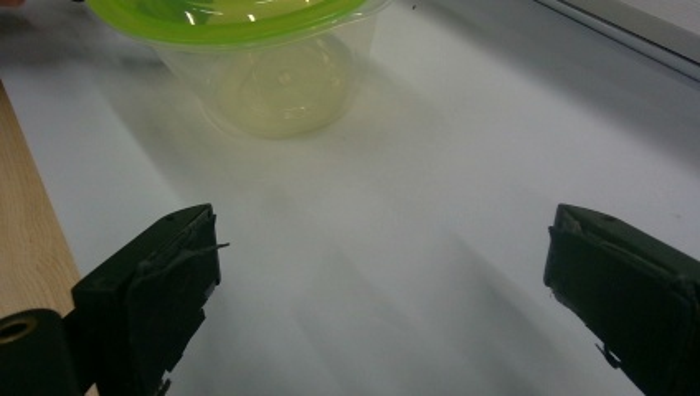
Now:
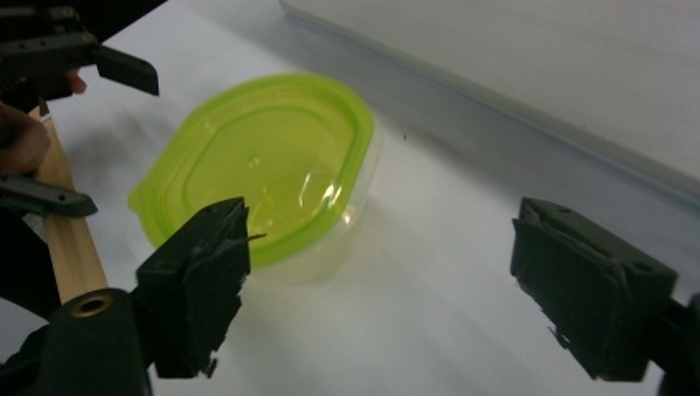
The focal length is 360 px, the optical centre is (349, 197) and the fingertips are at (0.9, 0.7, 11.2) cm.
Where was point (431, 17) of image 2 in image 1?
out of view
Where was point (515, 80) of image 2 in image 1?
out of view
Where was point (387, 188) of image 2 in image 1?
[391, 53]
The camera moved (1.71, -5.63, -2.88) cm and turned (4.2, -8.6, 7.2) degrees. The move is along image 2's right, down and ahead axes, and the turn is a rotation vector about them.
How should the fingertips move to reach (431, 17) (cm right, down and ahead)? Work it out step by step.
Match in image 1: out of view, so can't triangulate
Depth ≈ 25.1 cm
Right of the camera ≈ 5.8 cm
Down from the camera ≈ -12.7 cm
From the fingertips = (right, down, depth) − fingertips = (5.8, -12.7, 25.1) − (0.9, 0.7, 11.2) = (4.9, -13.4, 13.9) cm
Between the fingers? no
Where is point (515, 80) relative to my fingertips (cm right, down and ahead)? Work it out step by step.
Match in image 1: out of view, so can't triangulate
Depth ≈ 20.0 cm
Right of the camera = (x − centre x) × depth ÷ focal length = (515 − 349) × 20.0 ÷ 360 = 9.2 cm
Down from the camera = (y − centre y) × depth ÷ focal length = (80 − 197) × 20.0 ÷ 360 = -6.5 cm
From the fingertips = (right, down, depth) − fingertips = (9.2, -6.5, 20.0) − (0.9, 0.7, 11.2) = (8.3, -7.2, 8.8) cm
Between the fingers? no
